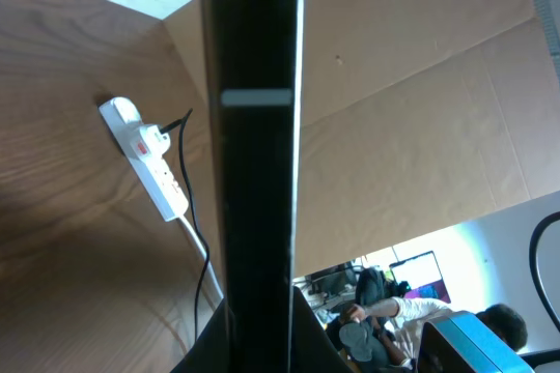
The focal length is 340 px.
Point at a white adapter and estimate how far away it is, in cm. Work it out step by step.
Location: (143, 141)
Opposite edges: (117, 97), (185, 210)
Size in the image = sqrt((185 - 117)**2 + (210 - 97)**2) = 132 px
Actual size ~ 20.6 cm
Depth = focal length * actual size / size in the image = 340 * 20.6 / 132 = 53.1 cm
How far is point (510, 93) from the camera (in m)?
0.782
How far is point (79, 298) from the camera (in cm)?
35.1
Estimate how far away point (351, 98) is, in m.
0.856
